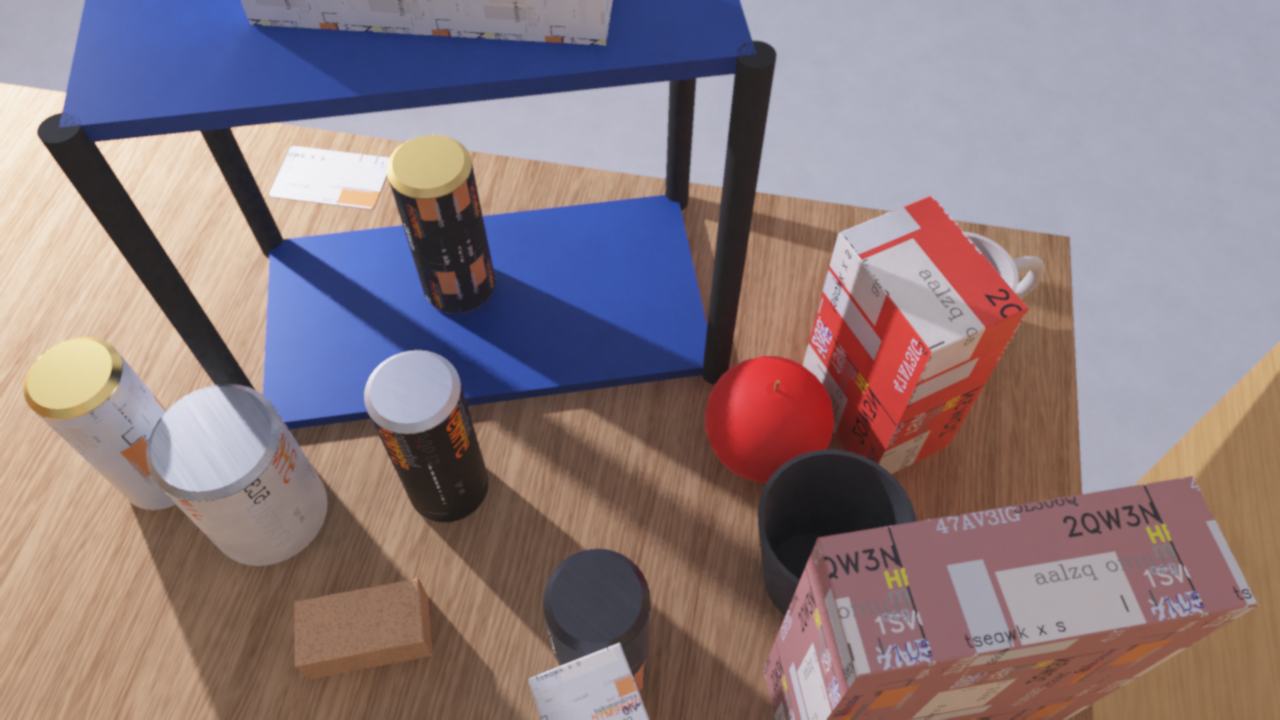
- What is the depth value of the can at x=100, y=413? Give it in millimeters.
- 555 mm.
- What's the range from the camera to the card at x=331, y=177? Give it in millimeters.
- It's roughly 808 mm from the lens.
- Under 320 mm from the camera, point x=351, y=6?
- No
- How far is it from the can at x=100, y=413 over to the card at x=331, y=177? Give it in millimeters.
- Somewhere around 313 mm.
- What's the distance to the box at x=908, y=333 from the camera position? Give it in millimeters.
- I'd estimate 541 mm.
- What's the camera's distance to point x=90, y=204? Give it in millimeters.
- 471 mm or so.
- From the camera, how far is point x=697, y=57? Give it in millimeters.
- 465 mm or so.
